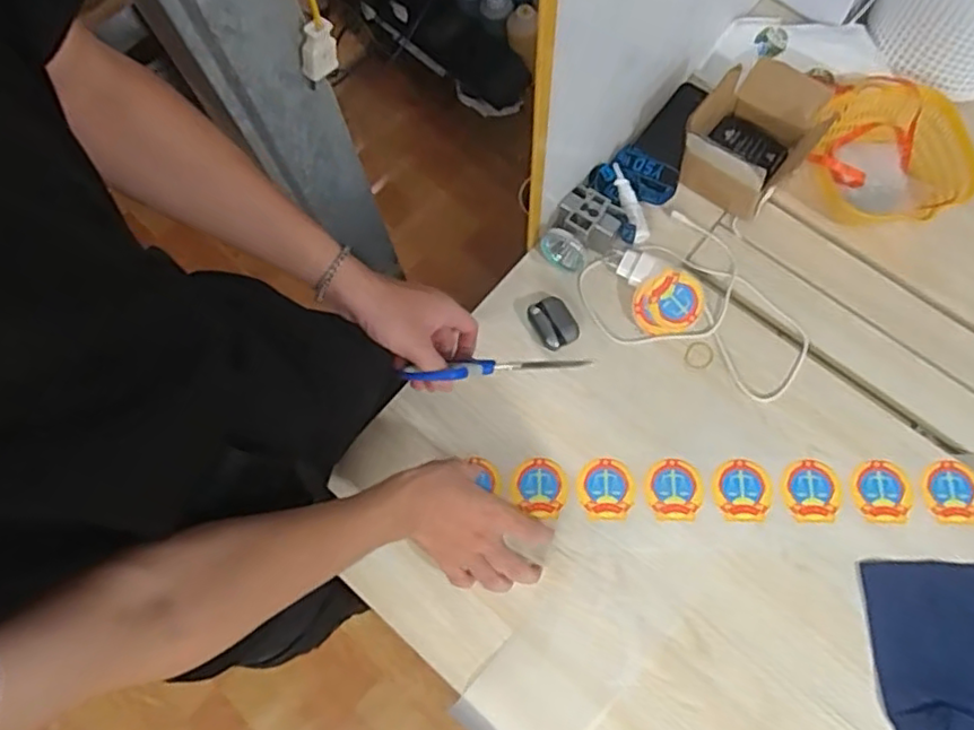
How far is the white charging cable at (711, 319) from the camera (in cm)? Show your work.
Opposite edges: (639, 249), (774, 401)
True size ≈ 23.2 cm
Size in the image = √((774 − 639)² + (401 − 249)²) = 203 px
Focal length ≈ 690 px
Distance from the camera = focal length × true size ÷ size in the image = 690 × 23.2 ÷ 203 = 78.9 cm
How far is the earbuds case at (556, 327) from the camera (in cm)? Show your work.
Opposite edges: (540, 299), (566, 345)
True size ≈ 6.1 cm
Size in the image = √((566 − 540)² + (345 − 299)²) = 53 px
Distance from the camera = focal length × true size ÷ size in the image = 690 × 6.1 ÷ 53 = 79.4 cm
